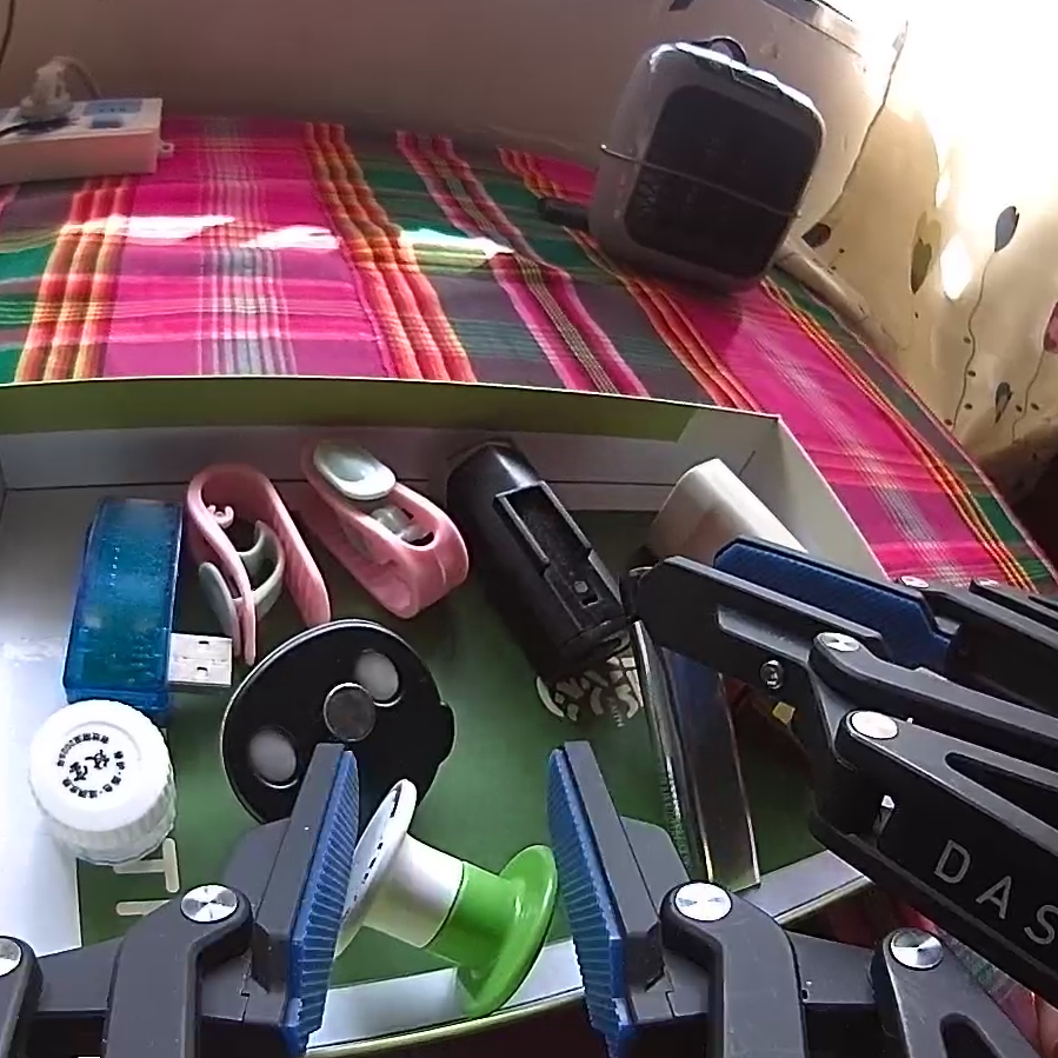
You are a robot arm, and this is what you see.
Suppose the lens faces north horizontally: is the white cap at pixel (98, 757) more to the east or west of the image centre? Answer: west
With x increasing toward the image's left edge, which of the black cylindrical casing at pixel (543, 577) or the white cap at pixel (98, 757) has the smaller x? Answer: the black cylindrical casing
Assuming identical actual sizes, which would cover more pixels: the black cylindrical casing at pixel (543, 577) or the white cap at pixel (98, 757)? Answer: the white cap
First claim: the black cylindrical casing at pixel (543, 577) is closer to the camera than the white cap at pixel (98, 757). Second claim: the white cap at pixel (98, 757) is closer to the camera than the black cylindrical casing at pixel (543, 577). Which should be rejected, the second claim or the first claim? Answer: the first claim
